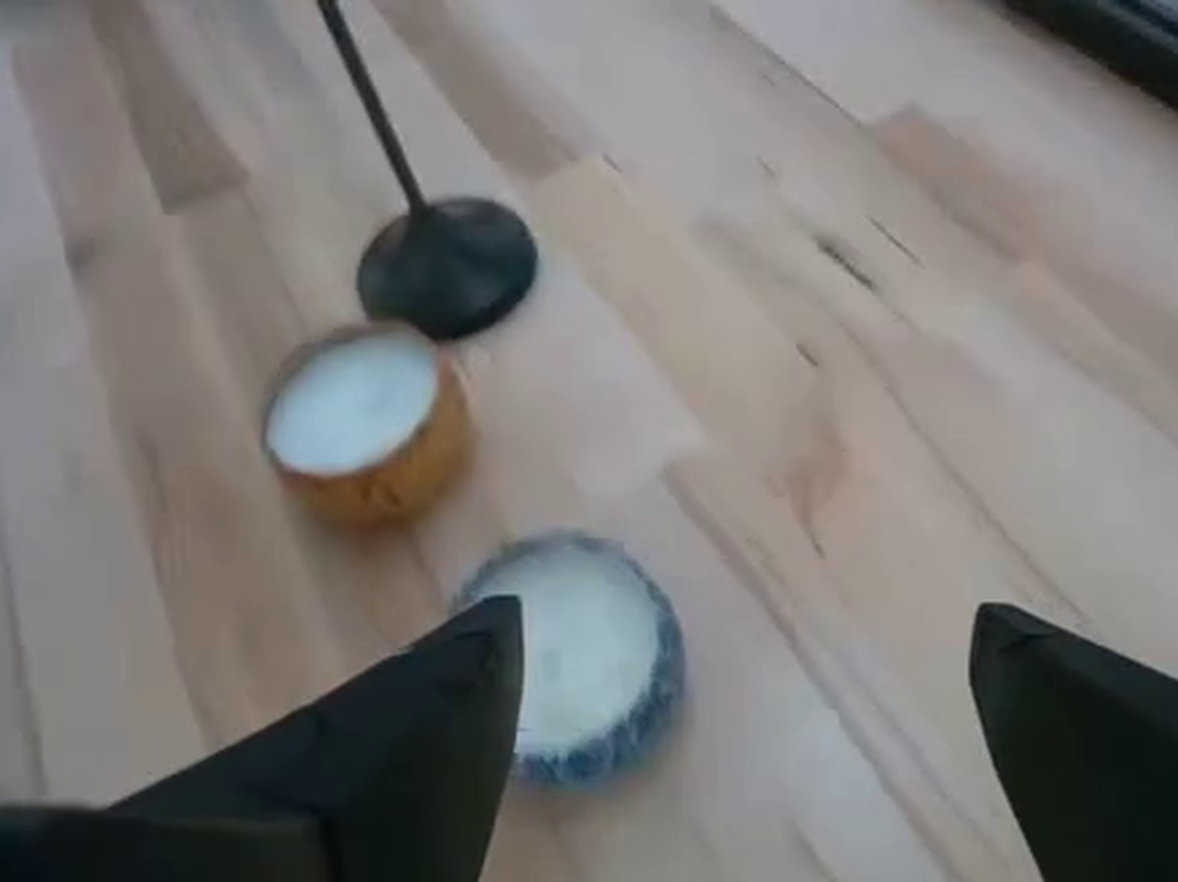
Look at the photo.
1. Suppose the photo fades out column by column, beginning on the left. Is the small bowl seen at (364,482) gone before the middle of the picture?
a: no b: yes
b: yes
2. If this photo were flipped top-to-bottom, on which side of centre would the small bowl seen at (364,482) be: left or right?
a: left b: right
a: left
